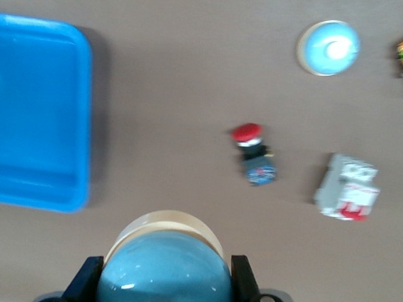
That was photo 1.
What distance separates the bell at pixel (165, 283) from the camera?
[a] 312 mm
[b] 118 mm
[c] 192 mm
[b]
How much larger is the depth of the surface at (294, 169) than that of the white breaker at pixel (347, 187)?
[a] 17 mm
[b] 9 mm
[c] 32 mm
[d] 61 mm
[d]
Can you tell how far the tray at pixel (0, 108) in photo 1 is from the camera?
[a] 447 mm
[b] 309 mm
[a]
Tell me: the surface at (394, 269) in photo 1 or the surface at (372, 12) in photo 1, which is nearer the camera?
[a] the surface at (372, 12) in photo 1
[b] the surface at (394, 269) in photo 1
[a]
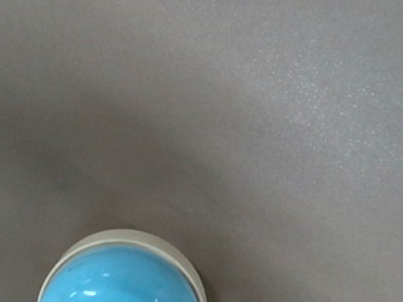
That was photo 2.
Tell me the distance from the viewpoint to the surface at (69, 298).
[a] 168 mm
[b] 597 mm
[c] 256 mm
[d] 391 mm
[a]
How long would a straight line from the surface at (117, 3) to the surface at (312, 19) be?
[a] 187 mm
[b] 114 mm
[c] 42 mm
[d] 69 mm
[d]
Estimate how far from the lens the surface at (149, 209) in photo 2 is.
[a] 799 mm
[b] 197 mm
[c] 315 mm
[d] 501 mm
[b]
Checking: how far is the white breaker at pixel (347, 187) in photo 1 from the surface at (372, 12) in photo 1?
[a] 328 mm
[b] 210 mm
[b]
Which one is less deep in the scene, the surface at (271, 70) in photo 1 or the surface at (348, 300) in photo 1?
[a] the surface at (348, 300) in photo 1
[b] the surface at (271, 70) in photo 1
[b]
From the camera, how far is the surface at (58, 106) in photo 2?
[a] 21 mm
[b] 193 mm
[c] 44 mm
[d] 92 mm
[b]
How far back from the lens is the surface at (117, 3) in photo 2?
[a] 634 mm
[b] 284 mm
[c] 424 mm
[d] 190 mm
[d]
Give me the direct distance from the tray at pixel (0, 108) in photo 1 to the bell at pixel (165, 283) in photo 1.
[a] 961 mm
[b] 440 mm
[b]
